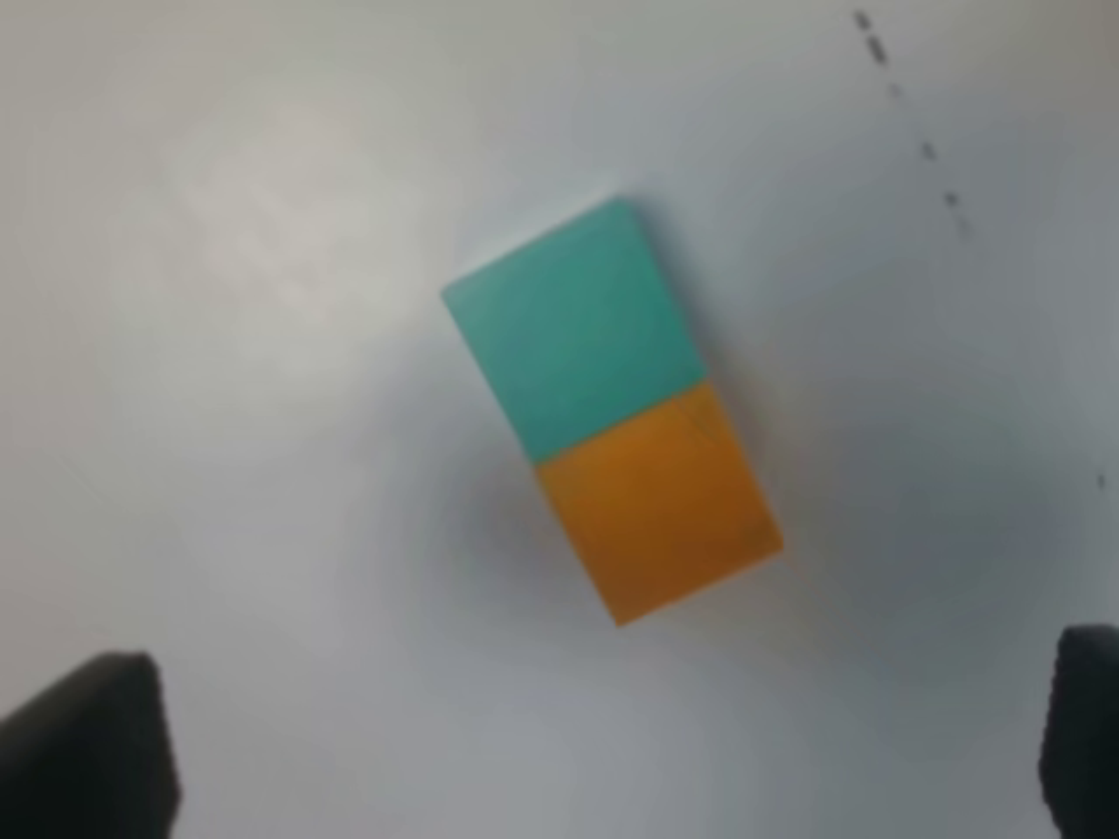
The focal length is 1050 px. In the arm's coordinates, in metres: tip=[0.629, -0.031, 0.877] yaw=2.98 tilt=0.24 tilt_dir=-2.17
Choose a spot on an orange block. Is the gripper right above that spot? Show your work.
Orange block: at (661, 507)
Going straight down, the gripper lands at: (516, 459)
Gap right in the image ≈ 0.028 m
Gap up in the image ≈ -0.004 m
Image right, in the arm's axes = (cos(yaw), sin(yaw)) = (cos(2.98), sin(2.98)) = (-0.987, 0.161)
Image up, in the arm's axes = (-sin(yaw), cos(yaw)) = (-0.161, -0.987)
Move = gap right * image right + gap up * image up = 0.028 * (-0.987, 0.161) + (-0.004) * (-0.161, -0.987) = (-0.027, 0.008) m
New position = tip + move = (0.629, -0.031) + (-0.027, 0.008) = (0.602, -0.023) m
Distance to move = sqrt((-0.027)^2 + 0.008^2) = 0.028 m
Lined up (within 0.02 m)? 0.028 >= 0.02, so no
